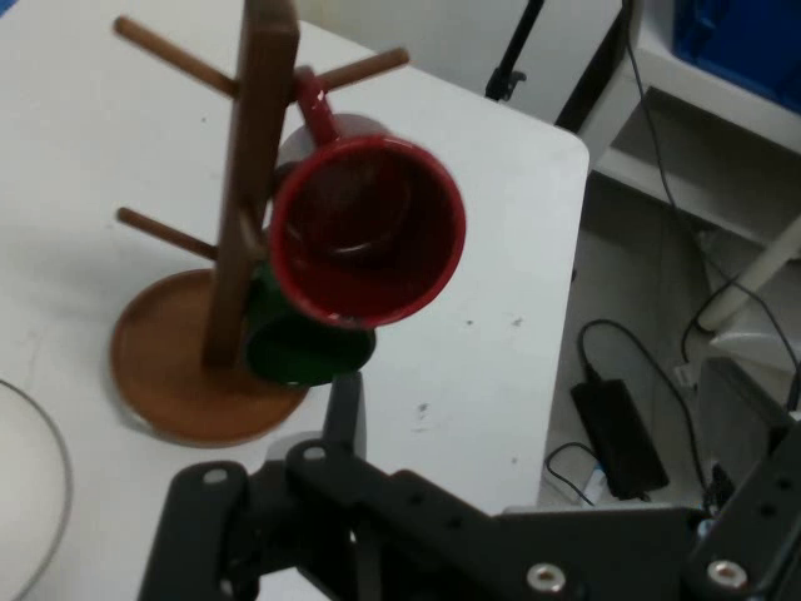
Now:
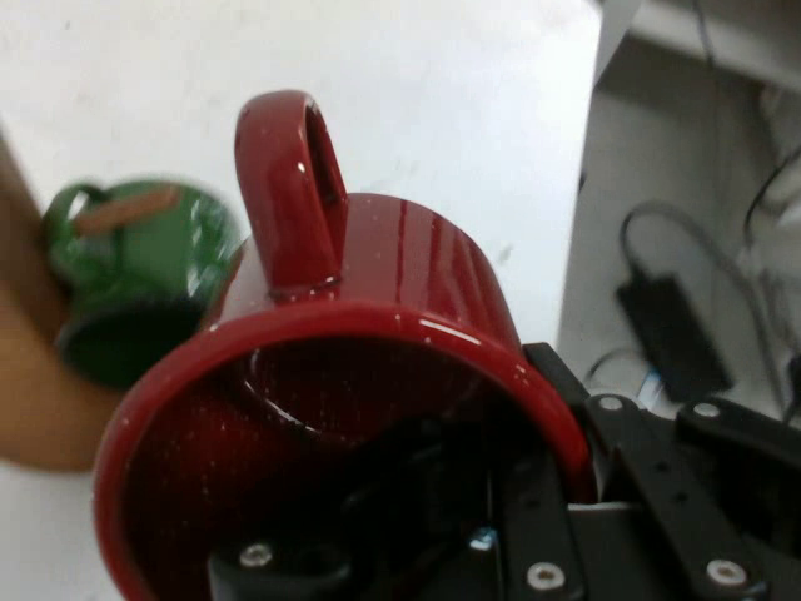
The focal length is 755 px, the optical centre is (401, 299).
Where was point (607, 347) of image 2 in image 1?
[563, 440]
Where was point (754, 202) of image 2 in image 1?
[689, 325]
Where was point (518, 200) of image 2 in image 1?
[527, 285]
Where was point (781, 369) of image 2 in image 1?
[708, 473]
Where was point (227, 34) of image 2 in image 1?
hidden
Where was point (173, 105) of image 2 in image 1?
hidden
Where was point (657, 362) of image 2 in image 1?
[603, 457]
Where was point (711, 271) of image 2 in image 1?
[652, 380]
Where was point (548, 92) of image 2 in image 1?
[550, 208]
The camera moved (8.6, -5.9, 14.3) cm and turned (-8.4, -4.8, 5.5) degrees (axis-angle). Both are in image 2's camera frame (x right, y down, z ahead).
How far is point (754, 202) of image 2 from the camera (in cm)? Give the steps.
In image 1: (689, 325)
Lens distortion: small
With the camera's turn undone = (689, 325) rotated by (8.4, 4.8, -5.5) degrees = (763, 181)
Disparity in y = 181 − 202 = -21 px
Pixels from centre = 181 − 299 = -118 px
Depth = (focal length × move down − pixels from centre × move ahead) ÷ disparity = (755 × (-5.9) − (-118) × 14.3) ÷ (-21) = (-4454.5 − (-1687.4)) ÷ (-21) = -2767.1 ÷ (-21) = 131.8 cm
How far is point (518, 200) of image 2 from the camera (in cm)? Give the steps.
In image 1: (527, 285)
Lens distortion: small
With the camera's turn undone = (527, 285) rotated by (8.4, 4.8, -5.5) degrees = (588, 156)
Disparity in x = 588 − 518 = 70 px
Pixels from centre = 588 − 401 = 187 px
Depth = (focal length × move right − pixels from centre × move ahead) ÷ disparity = (755 × 8.6 − 187 × 14.3) ÷ 70 = (6493 − 2674.1) ÷ 70 = 3818.9 ÷ 70 = 54.6 cm
